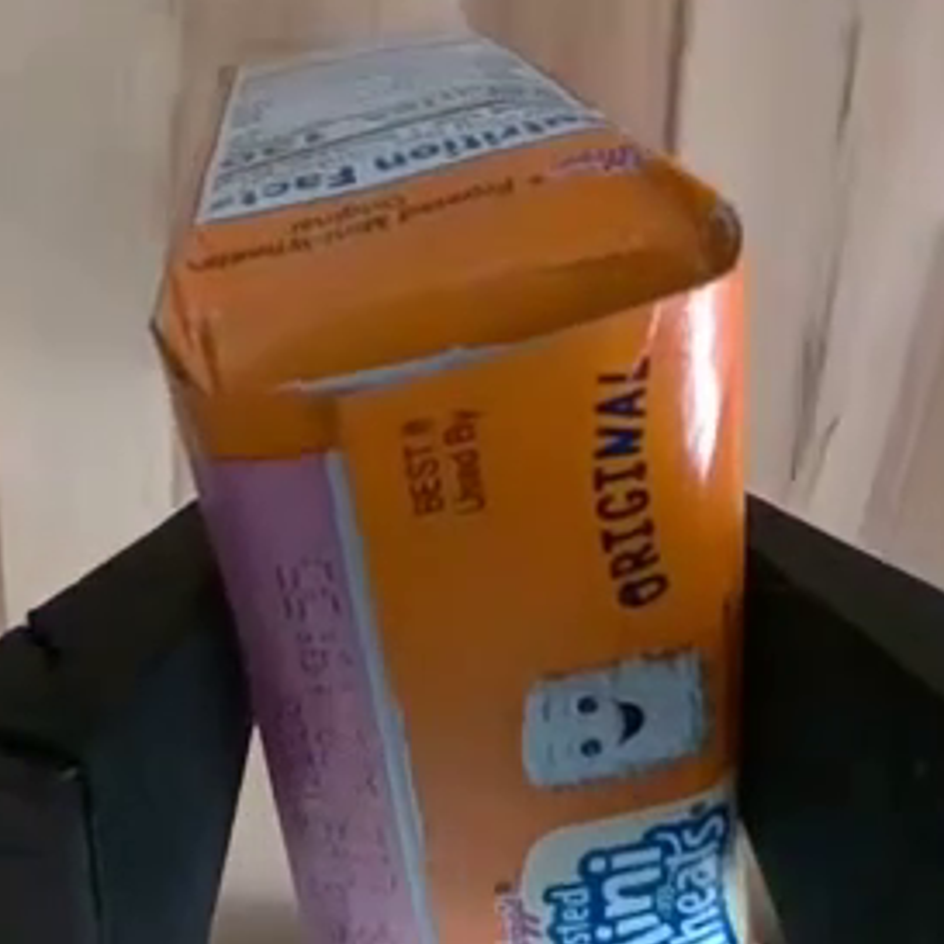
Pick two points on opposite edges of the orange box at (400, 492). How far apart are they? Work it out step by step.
Real span ~ 3.7 cm
Edge pixels: (202, 492), (741, 492)
Apparent span = 741 - 202 = 539 px
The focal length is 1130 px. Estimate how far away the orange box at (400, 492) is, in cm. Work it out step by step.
Depth = focal length * real span / apparent span = 1130 * 3.7 / 539 = 7.8 cm
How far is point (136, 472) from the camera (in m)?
0.235
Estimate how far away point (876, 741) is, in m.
0.069
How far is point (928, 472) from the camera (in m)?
0.246
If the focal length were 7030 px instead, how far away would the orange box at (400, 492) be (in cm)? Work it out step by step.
Depth = focal length * real span / apparent span = 7030 * 3.7 / 539 = 48.3 cm
